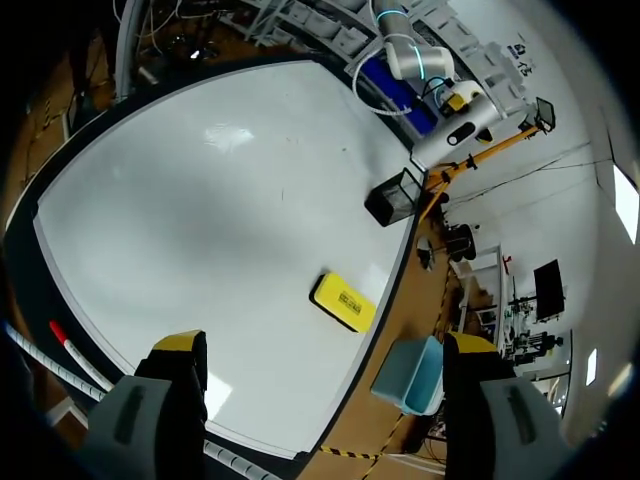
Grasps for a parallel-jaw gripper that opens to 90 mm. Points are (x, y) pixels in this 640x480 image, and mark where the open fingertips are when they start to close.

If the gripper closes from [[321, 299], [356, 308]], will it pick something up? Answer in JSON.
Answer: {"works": false, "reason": "too_narrow"}

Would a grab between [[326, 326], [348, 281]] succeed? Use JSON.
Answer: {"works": true}

